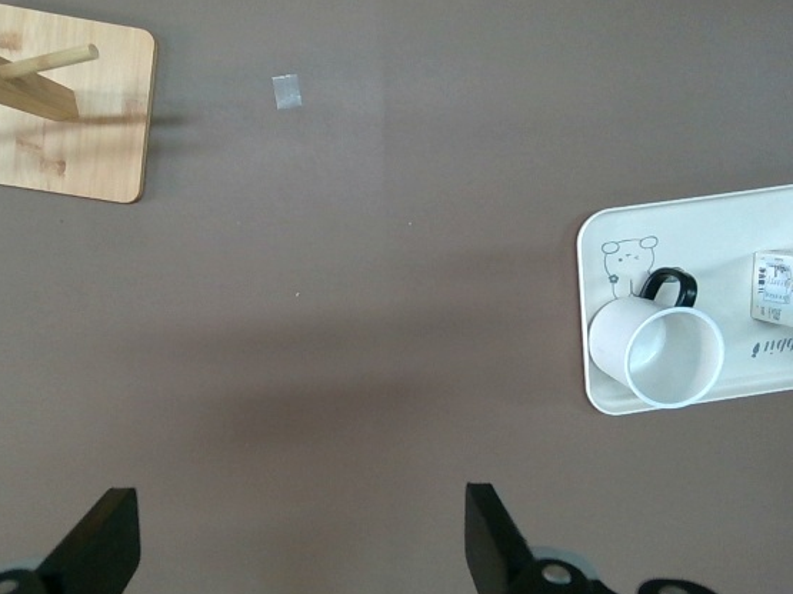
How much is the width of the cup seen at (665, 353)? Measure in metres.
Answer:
about 0.098 metres
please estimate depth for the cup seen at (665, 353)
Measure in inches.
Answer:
about 22.7 inches
